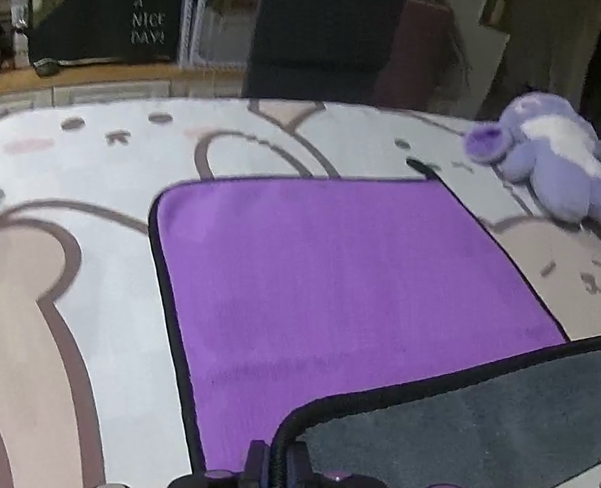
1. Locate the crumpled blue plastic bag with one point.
I don't see any crumpled blue plastic bag in this image.
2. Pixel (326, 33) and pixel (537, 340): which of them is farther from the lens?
Pixel (326, 33).
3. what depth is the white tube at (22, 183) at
I can't spot any white tube.
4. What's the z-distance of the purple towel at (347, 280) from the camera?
Around 33.3 centimeters.
